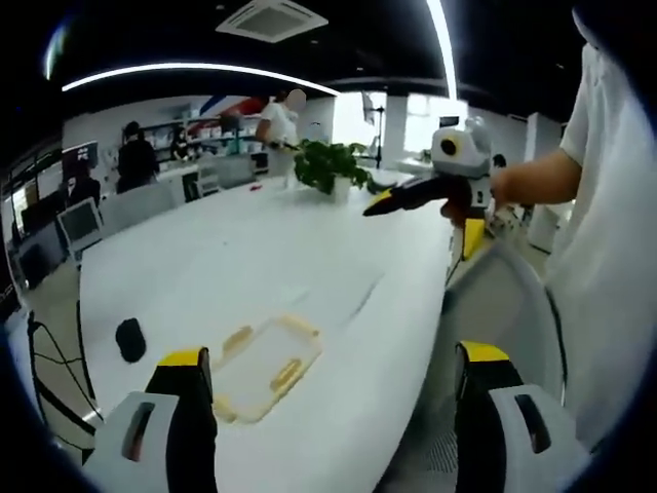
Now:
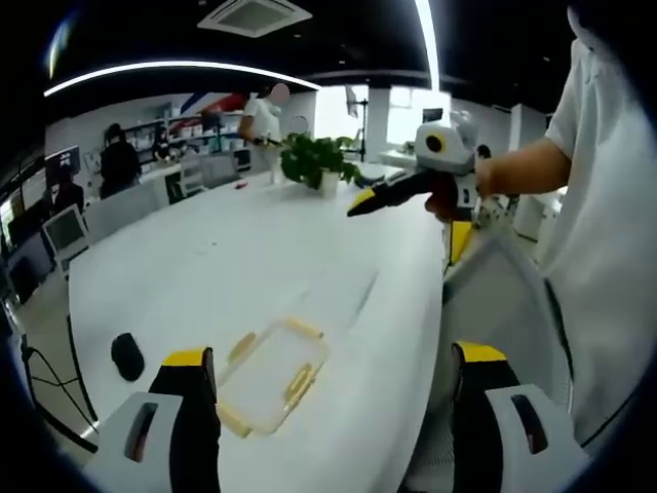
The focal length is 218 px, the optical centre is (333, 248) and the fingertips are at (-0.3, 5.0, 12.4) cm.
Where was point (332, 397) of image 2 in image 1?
[319, 393]
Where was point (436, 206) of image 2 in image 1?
[452, 211]
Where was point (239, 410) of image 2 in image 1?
[226, 397]
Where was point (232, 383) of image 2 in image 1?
[223, 374]
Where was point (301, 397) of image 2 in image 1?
[289, 389]
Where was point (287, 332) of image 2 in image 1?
[283, 328]
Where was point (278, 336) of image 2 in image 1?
[273, 332]
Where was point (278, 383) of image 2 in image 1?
[268, 375]
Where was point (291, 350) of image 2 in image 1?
[283, 346]
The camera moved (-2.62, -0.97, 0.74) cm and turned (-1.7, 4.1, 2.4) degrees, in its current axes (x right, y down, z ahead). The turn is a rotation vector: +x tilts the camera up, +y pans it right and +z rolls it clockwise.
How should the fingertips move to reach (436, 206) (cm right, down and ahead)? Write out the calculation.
Same point in image 1: (452, 211)
Lens distortion: too large to triangulate
Estimated depth ≈ 28.9 cm
Right of the camera ≈ 15.0 cm
Down from the camera ≈ -6.0 cm
From the fingertips = (right, down, depth) - fingertips = (15.0, -6.0, 28.9) - (-0.3, 5.0, 12.4) = (15.3, -11.0, 16.5) cm
Between the fingers? no
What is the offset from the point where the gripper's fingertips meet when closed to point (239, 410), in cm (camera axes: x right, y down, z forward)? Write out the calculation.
Same point in image 1: (226, 397)
Lens distortion: large, but it mostly cancels out here
With the camera's turn undone = (226, 397) rotated by (1.7, -4.1, -2.4) degrees = (215, 398)
Shift in x = 215 - 239 = -24 px
Pixels from centre = 215 - 333 = -118 px
Depth = (focal length · move right - pixels from centre · move ahead) / shift = (218 · (-2.62) - (-118) · 0.74) / (-24) = (-571.16 - (-87.32)) / (-24) = -483.84 / (-24) = 20.2 cm
Right of the camera ≈ -12.1 cm
Down from the camera ≈ 20.8 cm
From the fingertips = (right, down, depth) - fingertips = (-12.1, 20.8, 20.2) - (-0.3, 5.0, 12.4) = (-11.8, 15.8, 7.8) cm
Between the fingers? no
